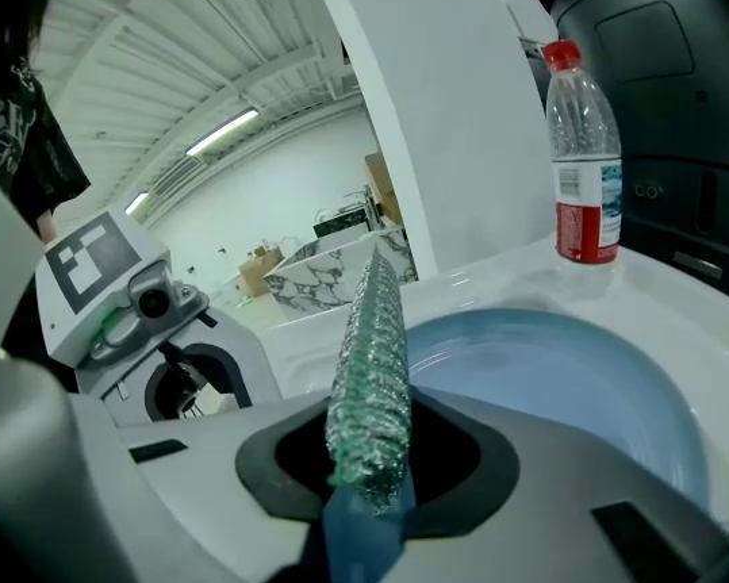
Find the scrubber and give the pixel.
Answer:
(373,372)

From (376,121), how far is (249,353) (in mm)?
449

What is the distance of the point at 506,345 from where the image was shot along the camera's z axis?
0.500 feet

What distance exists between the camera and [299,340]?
10.06 inches

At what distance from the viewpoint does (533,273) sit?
194 mm

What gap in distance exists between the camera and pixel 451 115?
20.1 centimetres

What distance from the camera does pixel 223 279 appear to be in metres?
4.190

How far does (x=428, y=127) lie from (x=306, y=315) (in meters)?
0.621

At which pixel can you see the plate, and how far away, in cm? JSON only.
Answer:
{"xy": [552, 372], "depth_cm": 11.4}

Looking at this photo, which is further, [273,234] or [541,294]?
[273,234]

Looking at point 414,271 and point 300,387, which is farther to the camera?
point 414,271

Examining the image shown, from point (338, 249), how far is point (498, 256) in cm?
44.3

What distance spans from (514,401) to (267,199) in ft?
14.108

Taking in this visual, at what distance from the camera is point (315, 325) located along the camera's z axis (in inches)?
10.58

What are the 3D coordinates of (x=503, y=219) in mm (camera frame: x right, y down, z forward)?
(214, -110, 263)

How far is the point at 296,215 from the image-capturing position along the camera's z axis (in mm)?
3604

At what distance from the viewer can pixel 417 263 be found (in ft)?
1.583

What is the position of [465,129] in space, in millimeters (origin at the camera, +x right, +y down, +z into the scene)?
(132, -217, 207)

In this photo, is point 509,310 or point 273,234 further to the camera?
point 273,234
